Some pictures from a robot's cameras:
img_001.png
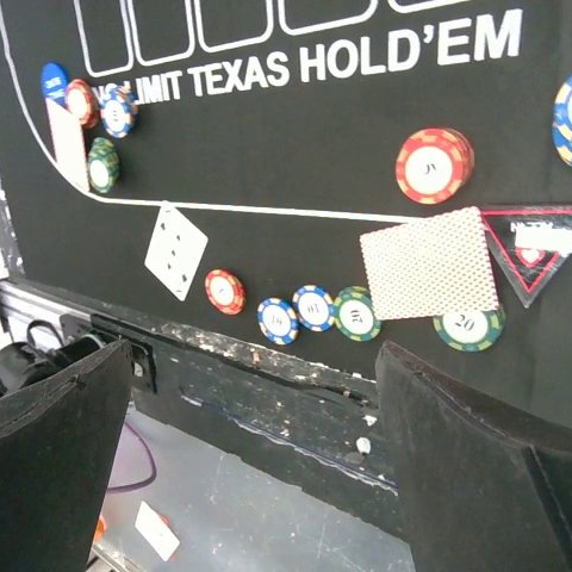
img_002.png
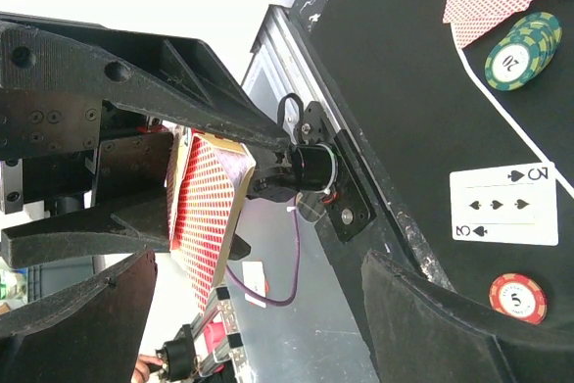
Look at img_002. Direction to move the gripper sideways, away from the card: left.
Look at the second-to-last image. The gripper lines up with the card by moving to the left.
